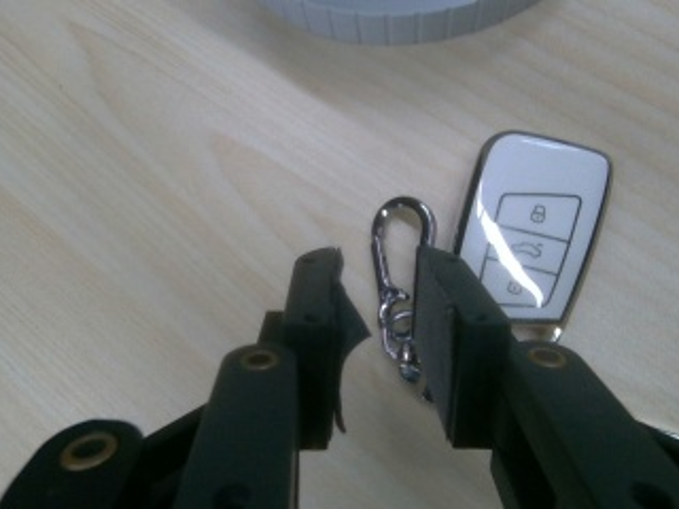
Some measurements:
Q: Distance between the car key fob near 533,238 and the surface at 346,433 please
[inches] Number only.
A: 3.5
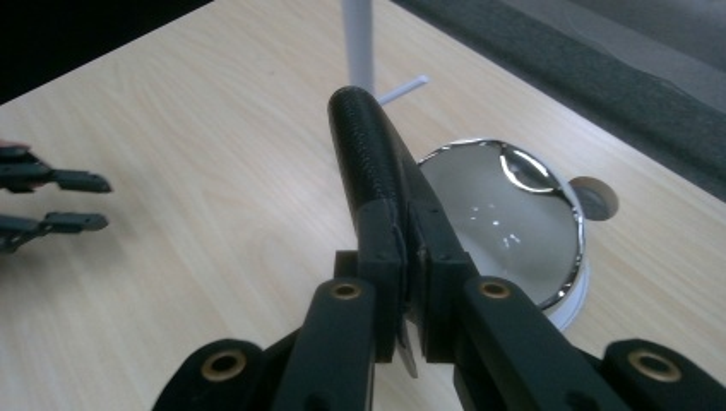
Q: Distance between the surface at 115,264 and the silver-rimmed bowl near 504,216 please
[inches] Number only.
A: 13.2
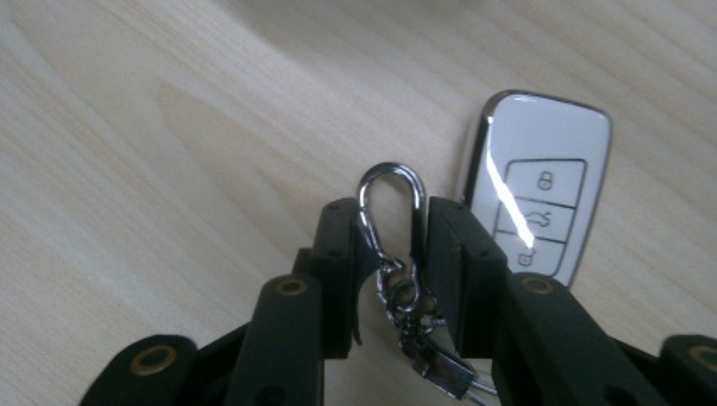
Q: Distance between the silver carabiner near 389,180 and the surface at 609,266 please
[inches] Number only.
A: 3.2
